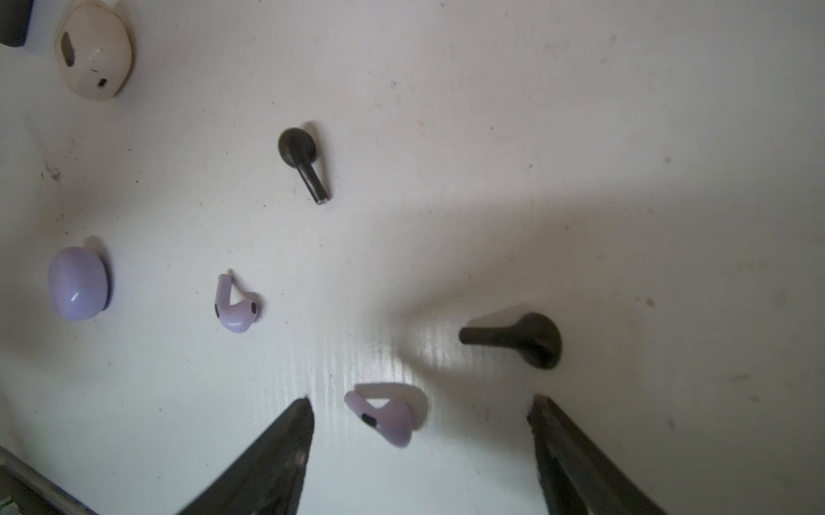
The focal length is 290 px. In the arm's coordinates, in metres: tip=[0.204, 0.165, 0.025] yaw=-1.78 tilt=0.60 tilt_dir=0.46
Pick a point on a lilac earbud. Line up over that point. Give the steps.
Lilac earbud: pixel (383, 414)
Going straight down, the gripper lands at: (439, 387)
Gap right in the picture ≈ -0.019 m
Gap up in the picture ≈ -0.008 m
Picture right, in the arm's axes = (cos(yaw), sin(yaw)) = (cos(-1.78), sin(-1.78)) = (-0.208, -0.978)
Picture up, in the arm's axes = (-sin(yaw), cos(yaw)) = (0.978, -0.208)
Move = gap right × picture right + gap up × picture up = -0.019 × (-0.208, -0.978) + (-0.008) × (0.978, -0.208) = (-0.004, 0.020) m
Goal = tip + move = (0.204, 0.165) + (-0.004, 0.020) = (0.200, 0.185) m
Distance to move = √((-0.004)² + 0.020²) = 0.02040 m
Lined up before moving (within 0.02 m)? 0.02040 ≥ 0.02, so no
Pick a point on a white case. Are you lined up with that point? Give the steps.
White case: pixel (93, 54)
Going straight down, the gripper lands at: (439, 387)
Gap right in the picture ≈ -0.207 m
Gap up in the picture ≈ 0.160 m
Picture right, in the arm's axes = (cos(yaw), sin(yaw)) = (cos(-1.78), sin(-1.78)) = (-0.208, -0.978)
Picture up, in the arm's axes = (-sin(yaw), cos(yaw)) = (0.978, -0.208)
Move = gap right × picture right + gap up × picture up = -0.207 × (-0.208, -0.978) + 0.160 × (0.978, -0.208) = (0.200, 0.169) m
Goal = tip + move = (0.204, 0.165) + (0.200, 0.169) = (0.404, 0.334) m
Distance to move = √(0.200² + 0.169²) = 0.262 m
Lined up (within 0.02 m)? 0.262 ≥ 0.02, so no
